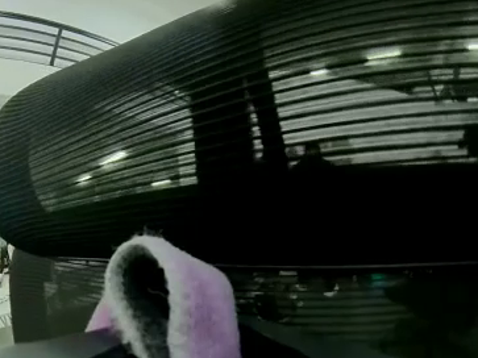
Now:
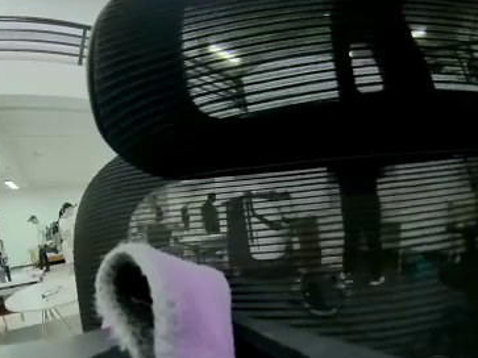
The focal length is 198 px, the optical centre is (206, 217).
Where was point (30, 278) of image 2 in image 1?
out of view
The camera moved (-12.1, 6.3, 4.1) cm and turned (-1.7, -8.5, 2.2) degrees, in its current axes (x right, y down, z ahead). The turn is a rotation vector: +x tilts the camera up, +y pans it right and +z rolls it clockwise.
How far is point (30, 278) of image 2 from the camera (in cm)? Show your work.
Match in image 1: out of view, so can't triangulate
Depth by eye ≈ 151.0 cm
